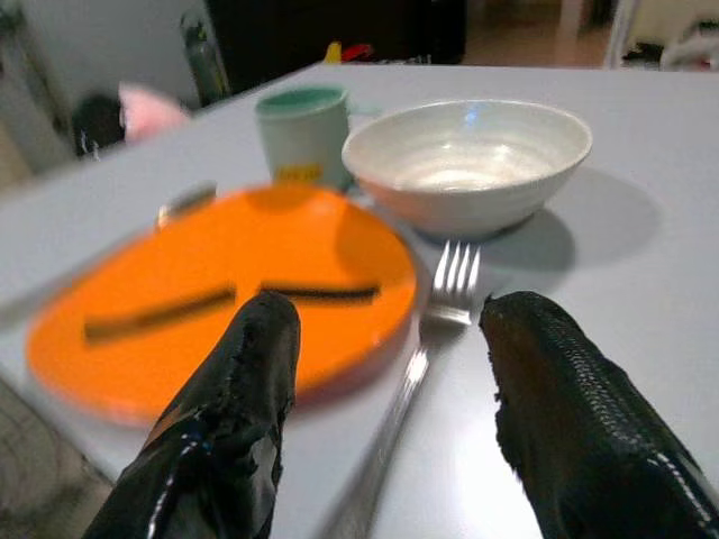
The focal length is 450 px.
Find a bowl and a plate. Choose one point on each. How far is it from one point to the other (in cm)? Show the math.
Bowl: pixel (463, 168), depth ≈ 35.5 cm
Plate: pixel (281, 229), depth ≈ 35.1 cm
Gap in the image plane ≈ 15.0 cm
Depth gap = 35.5 - 35.1 = 0.4 cm
Distance = √(gap in the image plane² + depth gap²) = √(15.0² + 0.4²) = 15.0 cm
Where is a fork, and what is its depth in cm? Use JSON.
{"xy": [447, 313], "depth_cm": 25.3}
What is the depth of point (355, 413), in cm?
20.9
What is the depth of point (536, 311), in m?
0.082
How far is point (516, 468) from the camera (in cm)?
8.1
